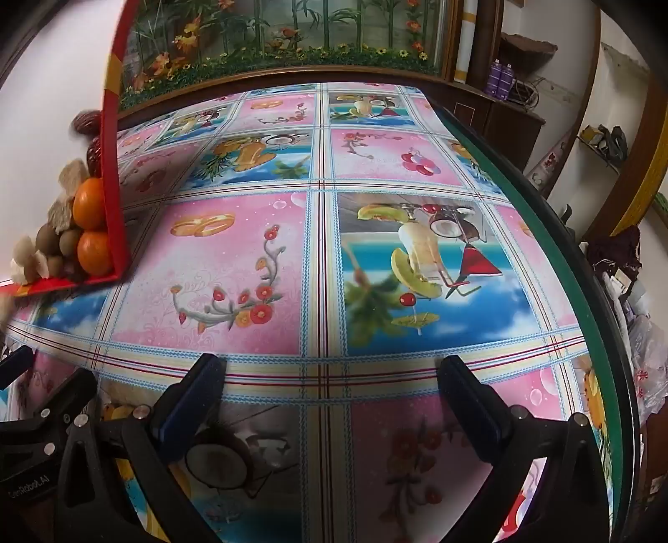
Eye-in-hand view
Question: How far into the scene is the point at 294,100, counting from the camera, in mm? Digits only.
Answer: 336

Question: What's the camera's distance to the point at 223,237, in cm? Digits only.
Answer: 16.1

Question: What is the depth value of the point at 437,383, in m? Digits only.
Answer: 0.107

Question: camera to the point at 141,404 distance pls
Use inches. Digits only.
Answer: 3.7

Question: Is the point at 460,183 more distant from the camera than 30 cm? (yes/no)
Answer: No.

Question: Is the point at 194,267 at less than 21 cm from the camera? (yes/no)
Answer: Yes.

